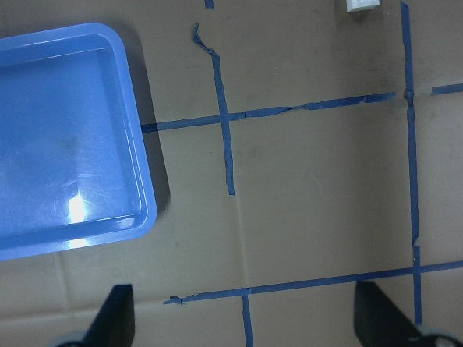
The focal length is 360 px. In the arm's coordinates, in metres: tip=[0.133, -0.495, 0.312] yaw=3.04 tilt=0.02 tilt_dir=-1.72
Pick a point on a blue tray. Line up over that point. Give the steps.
Blue tray: at (56, 171)
Going straight down, the gripper lands at: (224, 182)
Gap right in the image ≈ -0.220 m
Gap up in the image ≈ 0.021 m
Image right, in the arm's axes = (cos(yaw), sin(yaw)) = (cos(3.04), sin(3.04)) = (-0.995, 0.101)
Image up, in the arm's axes = (-sin(yaw), cos(yaw)) = (-0.101, -0.995)
Move = gap right × image right + gap up × image up = -0.220 × (-0.995, 0.101) + 0.021 × (-0.101, -0.995) = (0.217, -0.043) m
Goal = tip + move = (0.133, -0.495) + (0.217, -0.043) = (0.350, -0.538) m
Distance to move = √(0.217² + (-0.043)²) = 0.221 m
Lined up already (within 0.02 m)? 0.221 ≥ 0.02, so no
